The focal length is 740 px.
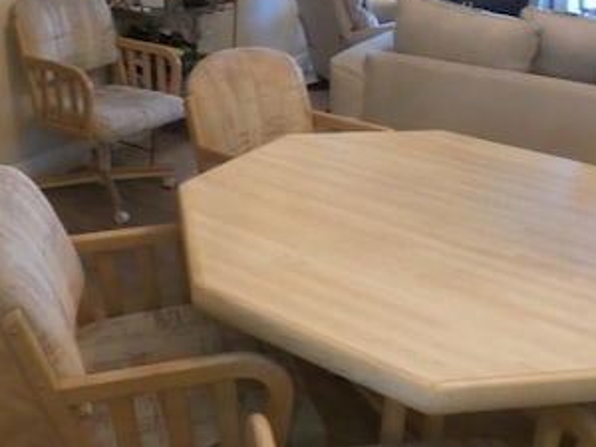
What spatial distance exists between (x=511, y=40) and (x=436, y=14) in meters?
0.30

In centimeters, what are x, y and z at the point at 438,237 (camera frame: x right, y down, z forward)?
(28, 2, 154)

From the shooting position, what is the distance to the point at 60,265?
141cm

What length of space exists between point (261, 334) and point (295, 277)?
14cm

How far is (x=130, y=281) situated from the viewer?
102 inches

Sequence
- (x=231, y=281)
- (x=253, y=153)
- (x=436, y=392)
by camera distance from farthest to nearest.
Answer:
(x=253, y=153) > (x=231, y=281) > (x=436, y=392)

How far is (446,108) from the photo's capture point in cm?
281

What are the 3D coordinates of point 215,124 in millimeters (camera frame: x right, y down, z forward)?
(-244, -293, 2142)

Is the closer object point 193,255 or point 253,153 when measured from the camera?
point 193,255

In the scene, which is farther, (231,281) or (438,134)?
(438,134)

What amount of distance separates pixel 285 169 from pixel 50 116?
1599mm

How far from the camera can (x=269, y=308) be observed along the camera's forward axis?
1253mm

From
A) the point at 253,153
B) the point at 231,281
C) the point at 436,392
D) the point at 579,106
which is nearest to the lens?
the point at 436,392

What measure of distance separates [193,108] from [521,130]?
127 cm

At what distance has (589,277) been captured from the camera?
1.43m

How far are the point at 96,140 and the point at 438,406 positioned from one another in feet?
6.94

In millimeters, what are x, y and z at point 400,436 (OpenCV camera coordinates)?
(198, 418, 1533)

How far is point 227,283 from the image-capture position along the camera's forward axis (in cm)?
131

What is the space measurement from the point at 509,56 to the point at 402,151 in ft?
3.24

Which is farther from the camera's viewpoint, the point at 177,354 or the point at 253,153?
the point at 253,153

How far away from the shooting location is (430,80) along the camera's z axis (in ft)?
9.17

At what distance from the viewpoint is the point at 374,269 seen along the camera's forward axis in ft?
4.60

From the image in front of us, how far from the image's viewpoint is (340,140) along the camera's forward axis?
2.02 m
